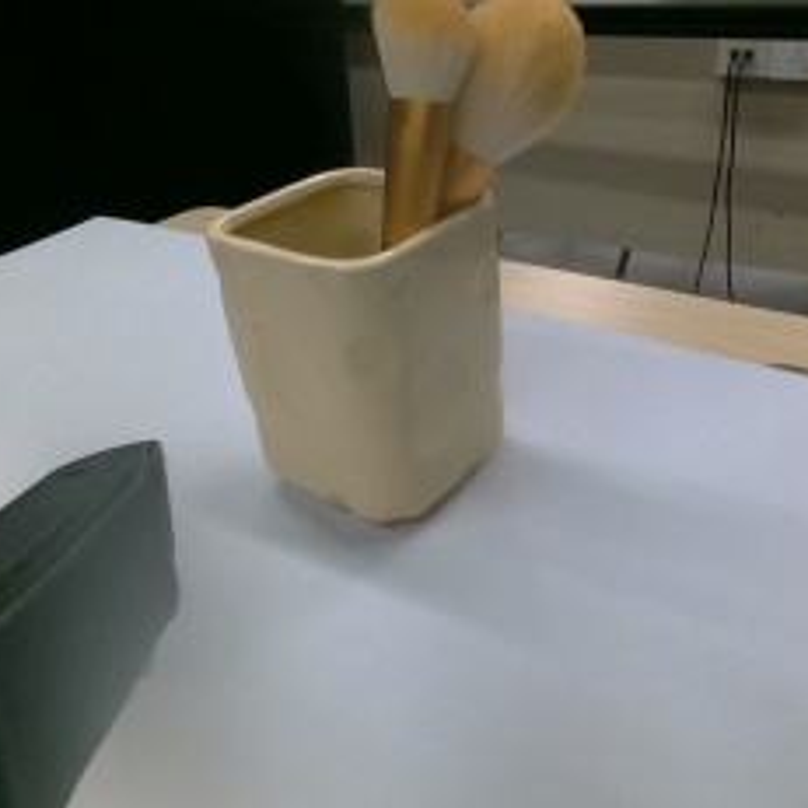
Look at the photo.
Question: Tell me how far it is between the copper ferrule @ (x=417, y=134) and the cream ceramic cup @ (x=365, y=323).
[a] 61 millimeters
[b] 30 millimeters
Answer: [a]

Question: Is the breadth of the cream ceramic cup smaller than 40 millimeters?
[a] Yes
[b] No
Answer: [b]

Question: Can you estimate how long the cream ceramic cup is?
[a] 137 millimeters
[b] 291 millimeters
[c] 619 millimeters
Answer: [a]

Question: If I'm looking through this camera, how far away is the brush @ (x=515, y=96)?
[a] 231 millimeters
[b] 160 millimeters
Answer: [a]

